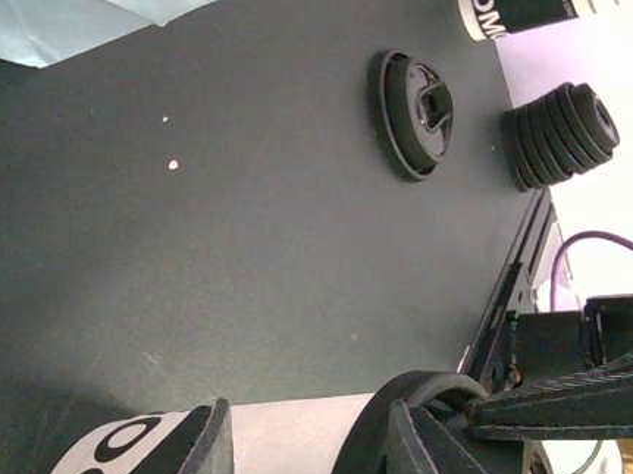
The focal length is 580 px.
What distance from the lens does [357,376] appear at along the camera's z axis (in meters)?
0.300

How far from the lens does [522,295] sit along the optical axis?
52.6 centimetres

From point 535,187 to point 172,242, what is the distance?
1.584ft

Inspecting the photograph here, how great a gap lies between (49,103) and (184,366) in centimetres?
9.9

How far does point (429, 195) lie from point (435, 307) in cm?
7.9

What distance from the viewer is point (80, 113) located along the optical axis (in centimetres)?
18.5

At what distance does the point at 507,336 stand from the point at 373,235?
0.189 metres

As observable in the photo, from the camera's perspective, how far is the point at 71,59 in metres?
0.185

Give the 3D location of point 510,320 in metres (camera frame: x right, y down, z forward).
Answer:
(0.157, 0.068, 0.470)

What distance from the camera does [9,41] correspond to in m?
0.154

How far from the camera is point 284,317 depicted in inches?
10.13

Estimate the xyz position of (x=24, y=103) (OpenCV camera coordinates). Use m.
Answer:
(-0.087, -0.040, 0.170)

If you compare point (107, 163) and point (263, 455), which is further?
point (107, 163)

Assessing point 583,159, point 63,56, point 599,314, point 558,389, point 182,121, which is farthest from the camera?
point 583,159

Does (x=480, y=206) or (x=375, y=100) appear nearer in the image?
(x=375, y=100)

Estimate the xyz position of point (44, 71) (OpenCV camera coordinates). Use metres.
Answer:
(-0.084, -0.051, 0.177)

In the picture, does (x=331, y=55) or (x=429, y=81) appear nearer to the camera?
(x=331, y=55)

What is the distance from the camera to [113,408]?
7.07 inches

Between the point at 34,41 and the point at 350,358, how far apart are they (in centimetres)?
20.5

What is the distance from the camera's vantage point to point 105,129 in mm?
192

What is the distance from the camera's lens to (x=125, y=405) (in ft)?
0.602

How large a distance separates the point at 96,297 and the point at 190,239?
4.7 centimetres

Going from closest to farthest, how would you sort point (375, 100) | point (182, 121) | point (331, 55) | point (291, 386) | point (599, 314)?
point (182, 121) → point (291, 386) → point (331, 55) → point (375, 100) → point (599, 314)
